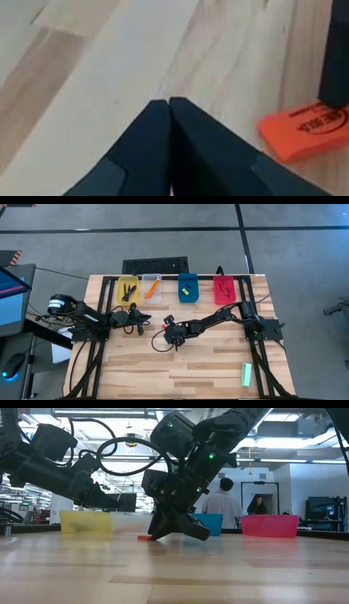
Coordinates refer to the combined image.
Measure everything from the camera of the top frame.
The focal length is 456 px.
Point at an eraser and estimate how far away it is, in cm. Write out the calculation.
Location: (316, 127)
Endpoints: (311, 105), (324, 150)
Size in the image = √((324 − 311)² + (150 − 105)²) = 47 px
Actual size ≈ 2.1 cm
Distance from the camera = focal length × actual size / size in the image = 456 × 2.1 / 47 = 20.4 cm
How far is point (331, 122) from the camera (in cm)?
19.3
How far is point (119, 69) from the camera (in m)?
0.23
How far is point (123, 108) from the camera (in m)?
0.21
